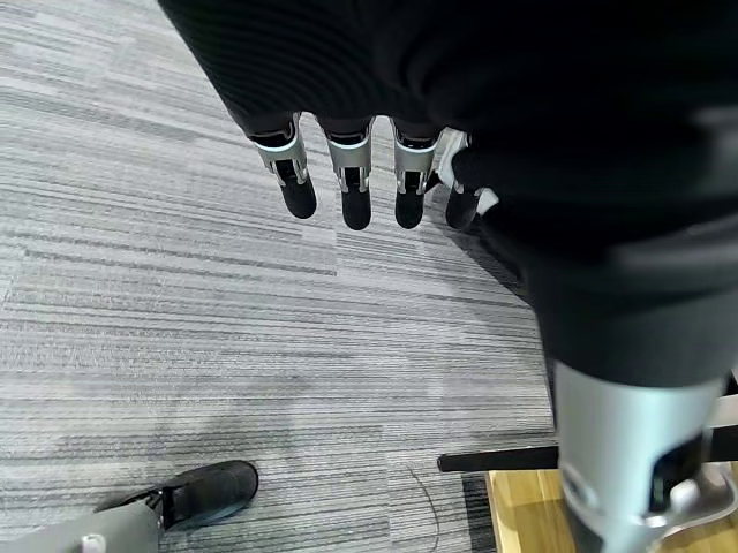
How far does the surface at [484, 277] sit from the surface at [426, 266]?
(A) 7.2 centimetres (B) 30.2 centimetres (C) 14.7 centimetres (D) 3.5 centimetres
C
Based on this photo, what's the distance between the surface at [175, 205] and the surface at [645, 430]?
(A) 70.9 centimetres (B) 151.8 centimetres
A
Estimate the camera's range to the surface at [484, 277].
(A) 155.3 centimetres (B) 80.9 centimetres
B
how far away is the surface at [330, 454] from the camera in this shot
(A) 54.5 centimetres (B) 13.1 centimetres (C) 26.8 centimetres
A
Compared with the surface at [426, 266], is the surface at [175, 205] farther from the camera?
(A) No (B) Yes
A
How far is the surface at [150, 113] from me, looking through this camera?
(A) 68.9 centimetres (B) 103.1 centimetres
A
Work out how far the surface at [477, 171] is from the camera's viewpoint.
(A) 9.4 centimetres (B) 6.6 centimetres
B
